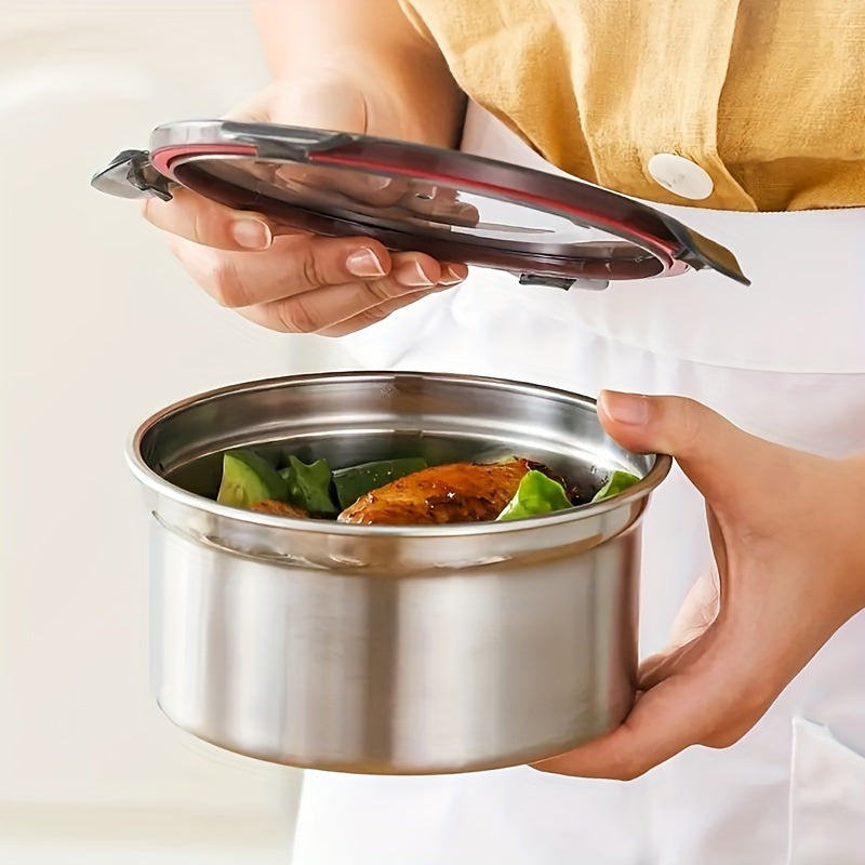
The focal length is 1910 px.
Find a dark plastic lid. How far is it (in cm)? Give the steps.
Pixel: (422, 201)
Edge pixels: (124, 152), (735, 261)
Size in pixels = √((735 - 124)² + (261 - 152)²) = 621 px
Actual size ≈ 19.5 cm
Depth = focal length × actual size / size in pixels = 1910 × 19.5 / 621 = 60.0 cm
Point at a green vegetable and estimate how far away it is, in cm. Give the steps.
Pixel: (372, 477)
Edge pixels: (335, 489), (423, 458)
Size in pixels = √((423 - 335)² + (489 - 458)²) = 93 px
Actual size ≈ 3.3 cm
Depth = focal length × actual size / size in pixels = 1910 × 3.3 / 93 = 67.8 cm
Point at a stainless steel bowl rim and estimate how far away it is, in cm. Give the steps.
Pixel: (372, 530)
Edge pixels: (130, 456), (657, 482)
Size in pixels = √((657 - 130)² + (482 - 456)²) = 528 px
Actual size ≈ 15.5 cm
Depth = focal length × actual size / size in pixels = 1910 × 15.5 / 528 = 56.1 cm
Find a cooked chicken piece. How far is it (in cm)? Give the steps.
Pixel: (441, 494)
Edge pixels: (337, 518), (530, 466)
Size in pixels = √((530 - 337)² + (518 - 466)²) = 200 px
Actual size ≈ 6.7 cm
Depth = focal length × actual size / size in pixels = 1910 × 6.7 / 200 = 64.0 cm
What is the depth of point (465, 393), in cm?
69.2
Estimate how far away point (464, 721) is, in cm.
57.1
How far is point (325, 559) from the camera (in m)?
0.549
